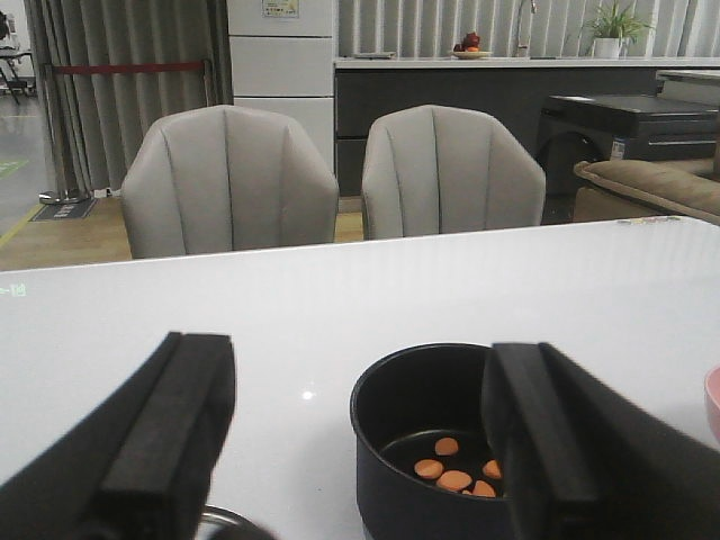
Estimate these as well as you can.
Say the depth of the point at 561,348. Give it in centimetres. approx. 62.9 cm
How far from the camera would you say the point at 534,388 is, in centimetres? approx. 9.7 cm
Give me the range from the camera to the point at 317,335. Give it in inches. approx. 25.4 in
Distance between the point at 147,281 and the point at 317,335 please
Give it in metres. approx. 0.286 m
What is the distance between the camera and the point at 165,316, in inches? approx. 27.0 in
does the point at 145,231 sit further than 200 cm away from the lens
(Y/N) N
